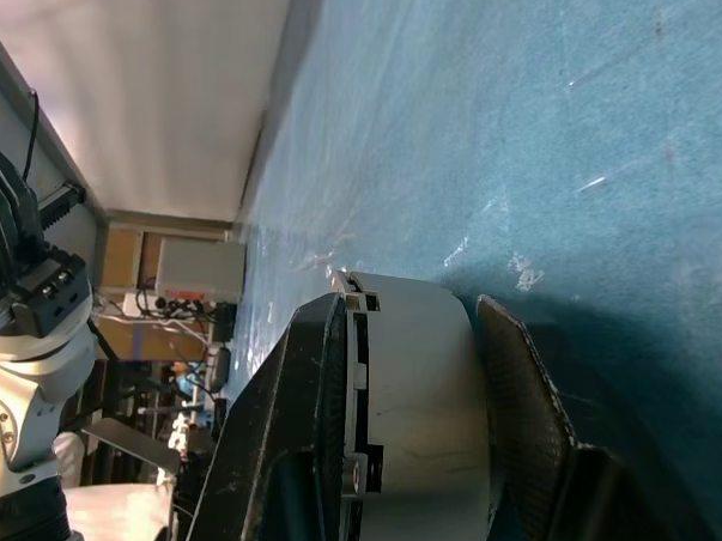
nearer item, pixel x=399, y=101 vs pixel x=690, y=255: Pixel x=690, y=255.
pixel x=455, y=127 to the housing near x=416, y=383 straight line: 0.089 metres.
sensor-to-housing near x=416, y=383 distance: 0.089 metres.
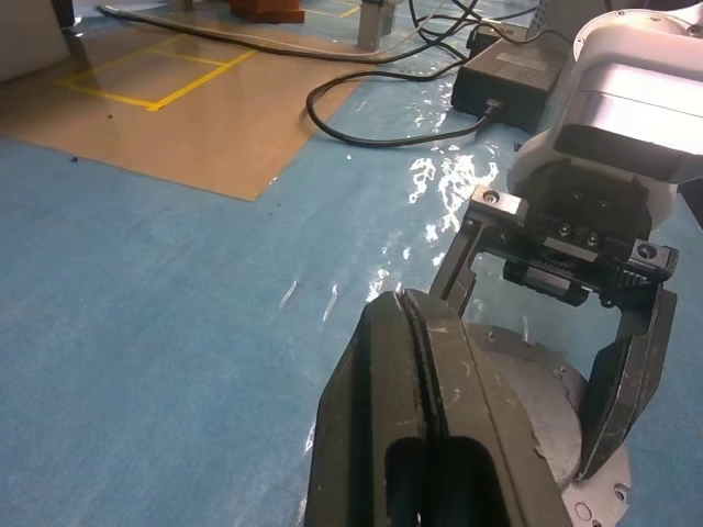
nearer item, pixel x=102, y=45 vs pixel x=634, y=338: Pixel x=634, y=338.
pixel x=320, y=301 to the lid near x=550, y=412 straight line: 0.137 metres.
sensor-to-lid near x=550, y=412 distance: 0.147 metres.
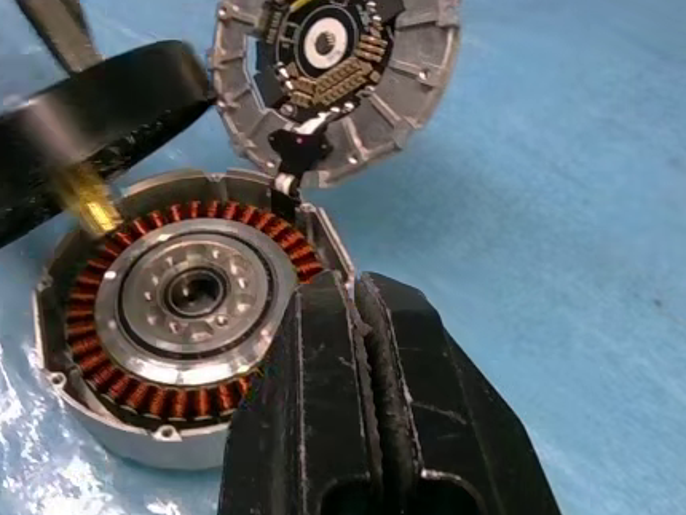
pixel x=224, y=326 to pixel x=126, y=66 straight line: 0.073 metres.
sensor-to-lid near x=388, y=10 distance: 0.185 metres.
